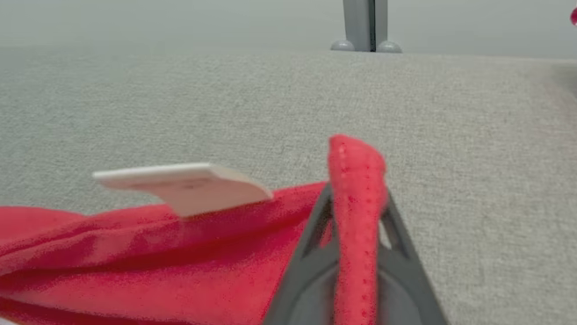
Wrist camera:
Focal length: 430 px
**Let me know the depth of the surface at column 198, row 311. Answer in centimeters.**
approximately 14.3 cm

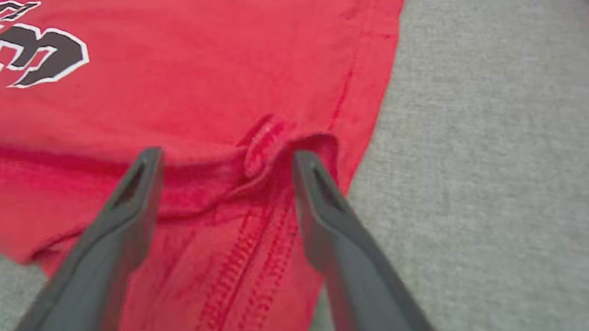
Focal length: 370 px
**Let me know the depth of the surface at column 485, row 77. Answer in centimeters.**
approximately 16.5 cm

